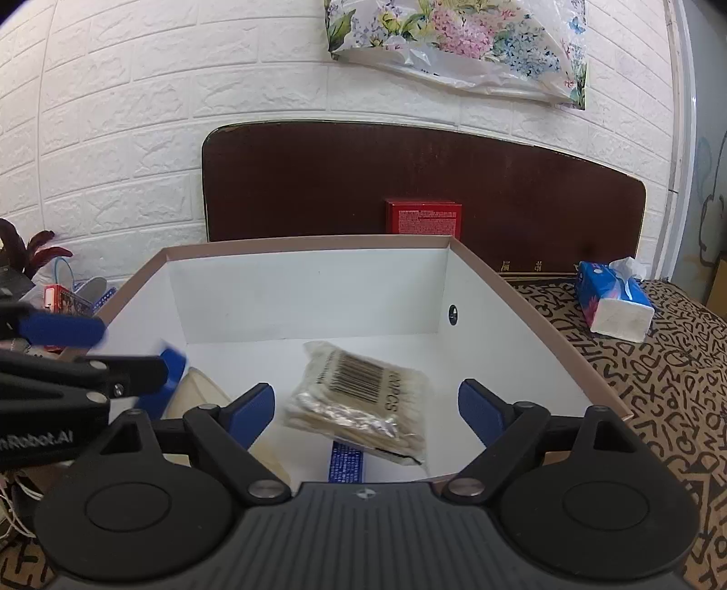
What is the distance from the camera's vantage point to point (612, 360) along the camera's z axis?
319mm

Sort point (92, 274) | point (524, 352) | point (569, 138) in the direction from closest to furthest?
point (524, 352) < point (92, 274) < point (569, 138)

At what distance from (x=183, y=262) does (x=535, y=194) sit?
1.571 ft

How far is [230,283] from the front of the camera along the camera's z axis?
0.28m

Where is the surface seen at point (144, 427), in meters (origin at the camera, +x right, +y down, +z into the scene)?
(-0.055, 0.029, 0.067)

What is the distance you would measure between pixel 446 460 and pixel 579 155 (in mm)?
552

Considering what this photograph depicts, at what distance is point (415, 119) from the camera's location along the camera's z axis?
399 mm

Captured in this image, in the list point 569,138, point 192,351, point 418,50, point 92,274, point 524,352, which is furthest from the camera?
point 569,138

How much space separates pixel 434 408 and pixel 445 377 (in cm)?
3.7

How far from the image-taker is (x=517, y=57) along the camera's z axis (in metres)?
0.34

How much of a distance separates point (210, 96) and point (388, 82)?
0.23m

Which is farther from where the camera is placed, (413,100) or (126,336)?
(413,100)

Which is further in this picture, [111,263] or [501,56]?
[111,263]

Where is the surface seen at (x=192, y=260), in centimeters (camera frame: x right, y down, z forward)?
(-15.7, -4.5, 27.1)

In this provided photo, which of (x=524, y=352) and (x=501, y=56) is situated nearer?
(x=524, y=352)

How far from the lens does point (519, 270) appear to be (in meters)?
0.50

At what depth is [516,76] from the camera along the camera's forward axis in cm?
36.2

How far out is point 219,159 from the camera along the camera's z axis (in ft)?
1.18

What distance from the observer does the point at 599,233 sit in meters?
0.51

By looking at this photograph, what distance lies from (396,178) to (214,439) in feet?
1.33

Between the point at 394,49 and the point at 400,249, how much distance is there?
26.4 centimetres

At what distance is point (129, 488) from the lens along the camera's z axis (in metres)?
0.05

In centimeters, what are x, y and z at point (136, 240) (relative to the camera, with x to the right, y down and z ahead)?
(-32.6, -9.8, 38.6)
